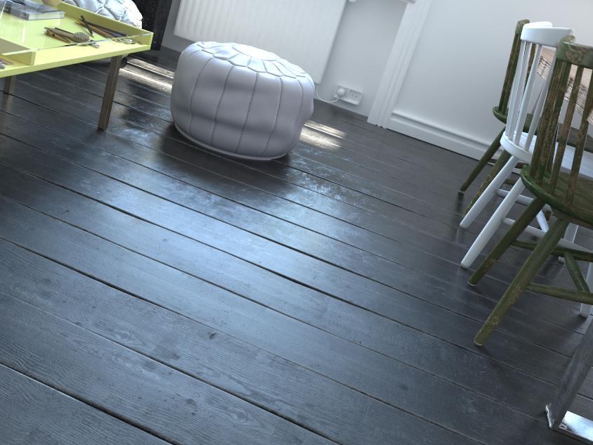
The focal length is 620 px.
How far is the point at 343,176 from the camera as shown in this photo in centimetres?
265

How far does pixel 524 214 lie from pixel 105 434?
134cm

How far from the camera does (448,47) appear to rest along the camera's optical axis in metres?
3.42

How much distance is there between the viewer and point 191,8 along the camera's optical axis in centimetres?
371

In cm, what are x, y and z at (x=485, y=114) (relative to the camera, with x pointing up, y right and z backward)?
(61, 108, -351)

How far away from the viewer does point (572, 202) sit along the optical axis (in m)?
1.59

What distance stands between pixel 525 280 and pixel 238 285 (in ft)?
2.45

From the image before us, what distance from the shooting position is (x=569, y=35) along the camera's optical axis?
5.75ft

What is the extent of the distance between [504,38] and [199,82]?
1.87 metres

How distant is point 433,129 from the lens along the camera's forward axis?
359 cm

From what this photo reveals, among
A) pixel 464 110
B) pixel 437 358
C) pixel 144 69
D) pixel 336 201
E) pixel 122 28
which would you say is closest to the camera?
pixel 437 358

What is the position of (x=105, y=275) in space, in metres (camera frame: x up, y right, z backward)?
(-0.12, -0.46, -1.49)

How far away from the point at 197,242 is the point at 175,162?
58cm

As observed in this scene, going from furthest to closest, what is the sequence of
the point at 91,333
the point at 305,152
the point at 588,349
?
the point at 305,152 > the point at 588,349 > the point at 91,333

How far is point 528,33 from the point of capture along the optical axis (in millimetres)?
1954

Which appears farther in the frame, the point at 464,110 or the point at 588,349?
the point at 464,110

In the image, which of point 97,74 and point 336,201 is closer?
point 336,201

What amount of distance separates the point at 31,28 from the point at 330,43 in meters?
6.33

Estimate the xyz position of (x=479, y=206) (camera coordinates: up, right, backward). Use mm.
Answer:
(65, 709, -2427)

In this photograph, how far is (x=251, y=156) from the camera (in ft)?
8.23

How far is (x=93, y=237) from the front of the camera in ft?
5.33

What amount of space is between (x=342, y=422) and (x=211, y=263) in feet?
1.92

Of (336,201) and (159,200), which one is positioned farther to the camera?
(336,201)
